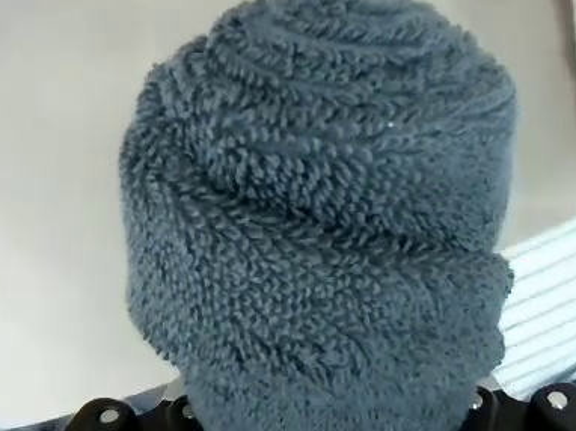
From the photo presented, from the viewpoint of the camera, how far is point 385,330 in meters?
0.08

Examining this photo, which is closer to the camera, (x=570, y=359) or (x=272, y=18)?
(x=272, y=18)

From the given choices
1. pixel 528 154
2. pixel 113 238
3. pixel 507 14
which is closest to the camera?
pixel 507 14

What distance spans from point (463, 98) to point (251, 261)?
37mm

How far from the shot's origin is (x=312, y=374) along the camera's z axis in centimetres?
7.7

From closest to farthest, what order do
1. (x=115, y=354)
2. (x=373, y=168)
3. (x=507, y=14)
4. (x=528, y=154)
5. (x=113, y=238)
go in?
(x=373, y=168) < (x=507, y=14) < (x=528, y=154) < (x=113, y=238) < (x=115, y=354)

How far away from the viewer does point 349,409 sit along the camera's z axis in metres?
0.08

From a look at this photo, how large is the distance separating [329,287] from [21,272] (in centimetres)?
26.6

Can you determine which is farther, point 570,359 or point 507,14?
point 570,359

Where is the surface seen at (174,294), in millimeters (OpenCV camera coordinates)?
(-17, 12, 78)

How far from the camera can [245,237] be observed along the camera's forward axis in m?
0.07

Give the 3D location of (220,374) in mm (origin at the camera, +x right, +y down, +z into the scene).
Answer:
(-10, 24, 80)

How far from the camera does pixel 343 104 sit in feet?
0.23

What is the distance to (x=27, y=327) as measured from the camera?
1.027 feet

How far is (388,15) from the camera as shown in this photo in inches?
2.97

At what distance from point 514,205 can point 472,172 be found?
205 mm

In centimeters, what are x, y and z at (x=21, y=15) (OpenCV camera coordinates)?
(-11.6, -8.4, 20.6)

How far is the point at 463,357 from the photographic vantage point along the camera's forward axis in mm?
83

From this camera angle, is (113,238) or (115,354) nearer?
(113,238)

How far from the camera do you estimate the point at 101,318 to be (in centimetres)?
30.5

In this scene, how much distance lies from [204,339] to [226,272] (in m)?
0.01

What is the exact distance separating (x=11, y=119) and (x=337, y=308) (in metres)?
0.22

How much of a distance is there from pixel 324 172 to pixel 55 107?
20.0 centimetres
